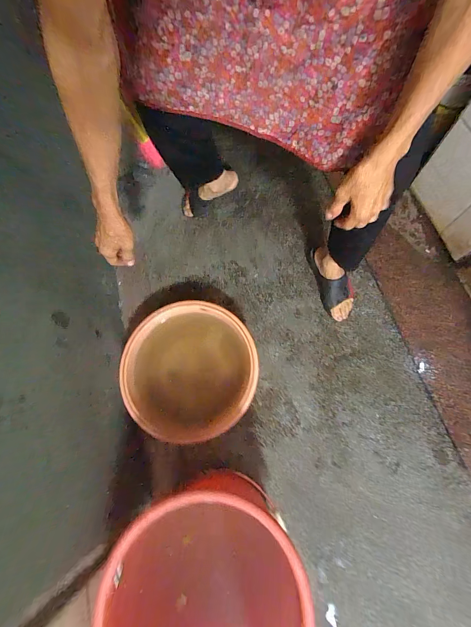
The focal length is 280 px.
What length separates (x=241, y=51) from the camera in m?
0.432

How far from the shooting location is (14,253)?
55.3 centimetres

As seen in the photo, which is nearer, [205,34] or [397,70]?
[397,70]

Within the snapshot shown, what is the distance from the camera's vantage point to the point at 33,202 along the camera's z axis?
0.639 metres

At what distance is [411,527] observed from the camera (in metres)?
0.655

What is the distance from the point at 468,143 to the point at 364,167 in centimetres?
57.5

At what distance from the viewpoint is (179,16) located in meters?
0.395

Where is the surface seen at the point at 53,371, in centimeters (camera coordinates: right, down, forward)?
(-37.0, 11.7, 56.2)

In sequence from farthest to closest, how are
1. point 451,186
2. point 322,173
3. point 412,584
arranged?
point 322,173 > point 451,186 > point 412,584

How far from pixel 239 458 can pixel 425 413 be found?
0.510 m

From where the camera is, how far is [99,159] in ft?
1.245

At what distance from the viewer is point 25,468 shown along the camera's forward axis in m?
0.449

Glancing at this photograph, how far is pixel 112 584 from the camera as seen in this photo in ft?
1.419

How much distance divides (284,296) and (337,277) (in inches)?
6.67

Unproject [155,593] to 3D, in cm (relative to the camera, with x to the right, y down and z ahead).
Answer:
(-13.0, 45.3, 44.7)

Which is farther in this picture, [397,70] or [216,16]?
[216,16]

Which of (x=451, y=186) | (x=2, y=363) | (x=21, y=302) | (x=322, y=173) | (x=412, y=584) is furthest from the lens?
(x=322, y=173)

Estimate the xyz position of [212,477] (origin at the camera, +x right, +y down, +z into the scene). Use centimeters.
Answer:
(-5.5, 39.2, 65.9)

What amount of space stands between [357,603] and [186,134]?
1337 millimetres

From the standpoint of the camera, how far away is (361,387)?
2.553 ft

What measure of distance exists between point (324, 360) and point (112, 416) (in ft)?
1.925

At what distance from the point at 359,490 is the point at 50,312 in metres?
0.846

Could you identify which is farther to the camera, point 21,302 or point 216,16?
point 21,302
